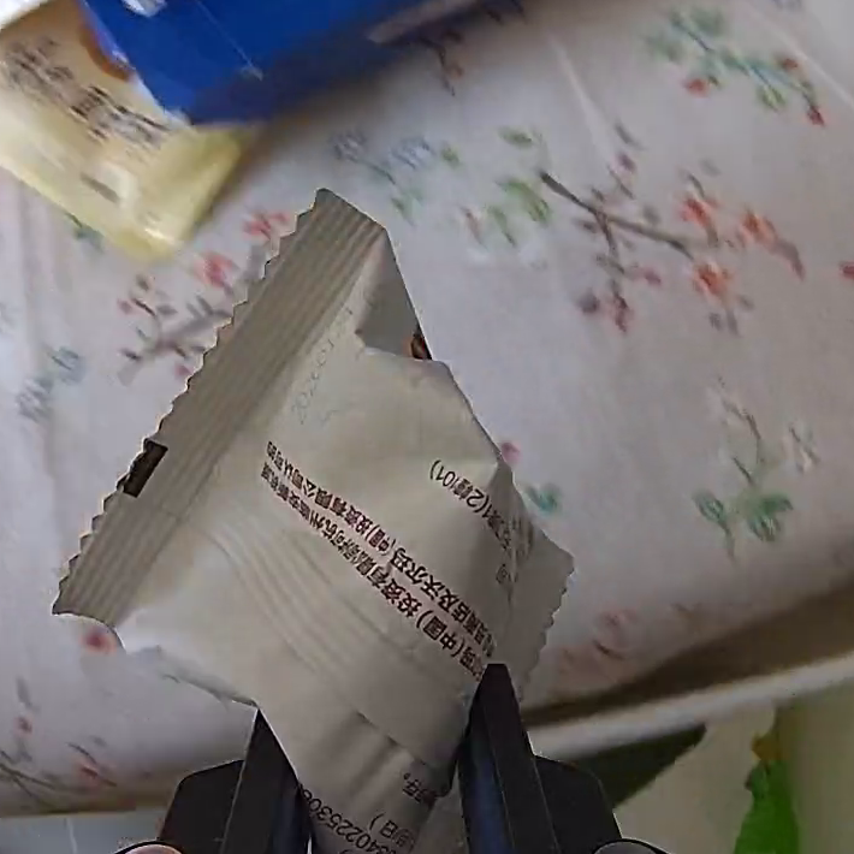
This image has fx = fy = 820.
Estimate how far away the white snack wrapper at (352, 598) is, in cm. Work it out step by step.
Real size ≈ 5.2 cm
Edge pixels: (140, 453), (477, 684)
Size in pixels = √((477 − 140)² + (684 − 453)²) = 409 px
Depth = focal length × real size / size in pixels = 820 × 5.2 / 409 = 10.4 cm
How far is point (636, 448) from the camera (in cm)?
19.1
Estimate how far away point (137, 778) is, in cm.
19.4
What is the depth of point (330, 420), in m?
0.10
